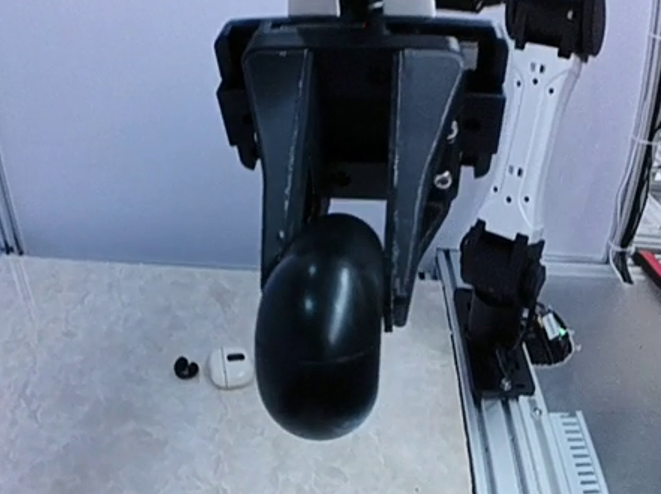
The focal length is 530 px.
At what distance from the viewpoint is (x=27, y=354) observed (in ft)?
1.846

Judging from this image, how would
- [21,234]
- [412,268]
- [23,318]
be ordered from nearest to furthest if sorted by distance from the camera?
[412,268]
[23,318]
[21,234]

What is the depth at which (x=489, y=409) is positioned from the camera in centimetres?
50.7

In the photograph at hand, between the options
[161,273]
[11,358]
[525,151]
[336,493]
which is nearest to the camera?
[336,493]

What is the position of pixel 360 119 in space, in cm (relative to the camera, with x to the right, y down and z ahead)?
(1.0, -4.3, 17.6)

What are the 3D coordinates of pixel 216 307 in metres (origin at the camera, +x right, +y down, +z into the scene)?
(-0.145, 0.077, 0.660)

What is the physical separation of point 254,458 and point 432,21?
0.405m

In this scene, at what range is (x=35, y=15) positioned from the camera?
65.4 cm

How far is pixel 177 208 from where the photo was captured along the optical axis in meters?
0.794

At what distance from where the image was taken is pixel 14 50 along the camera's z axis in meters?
0.681

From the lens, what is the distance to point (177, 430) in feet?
1.564

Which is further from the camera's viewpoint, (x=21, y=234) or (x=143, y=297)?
(x=21, y=234)

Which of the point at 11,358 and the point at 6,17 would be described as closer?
the point at 11,358

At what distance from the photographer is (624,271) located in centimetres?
73.8

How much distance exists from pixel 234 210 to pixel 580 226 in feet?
1.751

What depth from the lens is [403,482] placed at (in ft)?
1.412

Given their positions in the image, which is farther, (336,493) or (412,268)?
(336,493)

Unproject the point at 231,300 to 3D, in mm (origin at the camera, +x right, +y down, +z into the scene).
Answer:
(-128, 69, 678)

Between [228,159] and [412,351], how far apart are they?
37.9cm

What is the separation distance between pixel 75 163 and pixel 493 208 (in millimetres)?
627

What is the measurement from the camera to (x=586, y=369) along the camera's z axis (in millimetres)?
557

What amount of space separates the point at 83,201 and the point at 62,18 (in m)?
0.297

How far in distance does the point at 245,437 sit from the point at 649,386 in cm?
45.5
